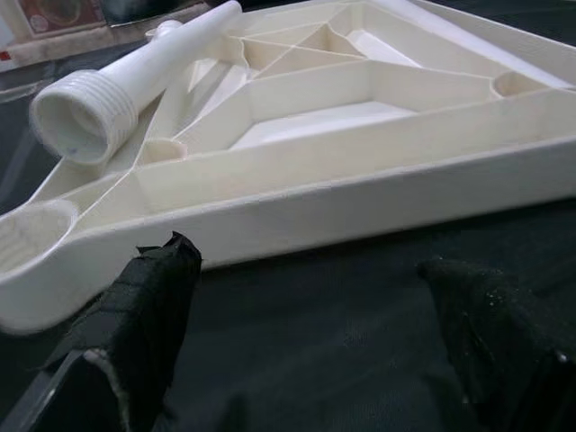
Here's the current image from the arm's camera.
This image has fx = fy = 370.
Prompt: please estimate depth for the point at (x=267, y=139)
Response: 25.4 centimeters

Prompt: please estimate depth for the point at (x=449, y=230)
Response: 16.4 centimeters

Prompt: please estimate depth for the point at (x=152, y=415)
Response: 7.0 centimeters

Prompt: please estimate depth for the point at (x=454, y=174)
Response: 14.7 centimeters

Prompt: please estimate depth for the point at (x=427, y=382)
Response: 12.1 centimeters

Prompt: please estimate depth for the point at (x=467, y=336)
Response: 7.8 centimeters

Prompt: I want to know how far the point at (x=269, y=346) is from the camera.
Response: 13.7 centimeters

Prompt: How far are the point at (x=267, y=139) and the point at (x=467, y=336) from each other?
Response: 20.0 centimeters

